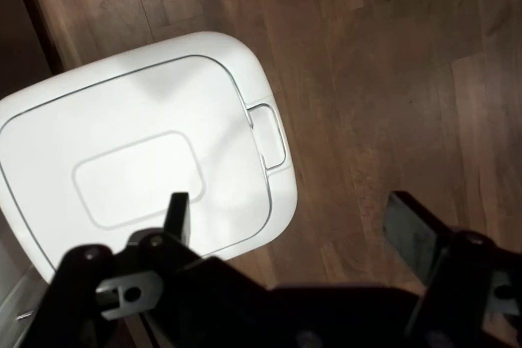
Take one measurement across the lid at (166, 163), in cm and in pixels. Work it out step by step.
Physical span ≈ 31.5 cm
Edges: (20, 213), (253, 134)
Span in pixels = √((253 - 20)² + (213 - 134)²) = 246 px
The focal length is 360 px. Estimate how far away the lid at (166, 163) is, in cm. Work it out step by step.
Distance = focal length · physical span / span in pixels = 360 · 31.5 / 246 = 46.1 cm
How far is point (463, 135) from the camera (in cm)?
115.3
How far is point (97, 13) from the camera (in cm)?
97.0
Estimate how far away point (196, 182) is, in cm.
49.3
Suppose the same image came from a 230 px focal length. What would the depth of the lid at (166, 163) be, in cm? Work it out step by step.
Distance = focal length · physical span / span in pixels = 230 · 31.5 / 246 = 29.5 cm
